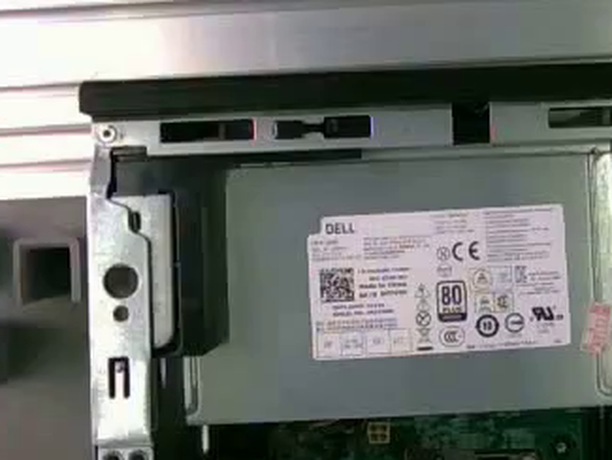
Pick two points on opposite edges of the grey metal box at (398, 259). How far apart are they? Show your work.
Actual size ≈ 7.6 cm
Edge pixels: (394, 158), (406, 414)
Size in pixels = √((406 − 394)² + (414 − 158)²) = 256 px
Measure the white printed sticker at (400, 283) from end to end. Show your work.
Actual size ≈ 7.6 cm
Edge pixels: (309, 289), (564, 275)
Size in pixels = √((564 − 309)² + (289 − 275)²) = 255 px
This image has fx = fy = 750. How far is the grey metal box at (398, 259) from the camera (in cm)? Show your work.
Depth = focal length × actual size / size in pixels = 750 × 7.6 / 256 = 22.3 cm
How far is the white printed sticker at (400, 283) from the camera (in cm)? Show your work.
Depth = focal length × actual size / size in pixels = 750 × 7.6 / 255 = 22.4 cm
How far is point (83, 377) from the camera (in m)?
0.368
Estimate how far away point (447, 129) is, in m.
0.214
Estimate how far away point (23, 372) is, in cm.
36.7
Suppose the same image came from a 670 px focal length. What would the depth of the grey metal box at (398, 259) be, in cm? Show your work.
Depth = focal length × actual size / size in pixels = 670 × 7.6 / 256 = 19.9 cm
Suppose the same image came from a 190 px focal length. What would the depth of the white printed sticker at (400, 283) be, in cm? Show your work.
Depth = focal length × actual size / size in pixels = 190 × 7.6 / 255 = 5.7 cm
